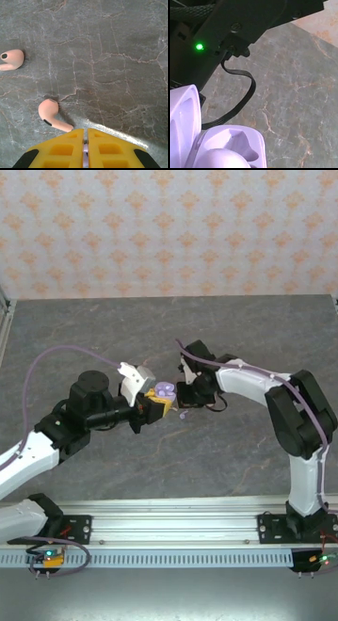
Please give distance of the spot at pixel (294, 51) from the empty socket at (238, 140).
A: 978mm
B: 520mm
B: 520mm
What depth does the camera see the empty socket at (238, 140) at?
A: 44mm
B: 91mm
C: 131mm
D: 63mm
B: 91mm
What is the Euclidean distance between the spot at pixel (292, 51) and the spot at pixel (311, 29)?
A: 299mm
B: 166mm
C: 92mm
D: 541mm
B: 166mm
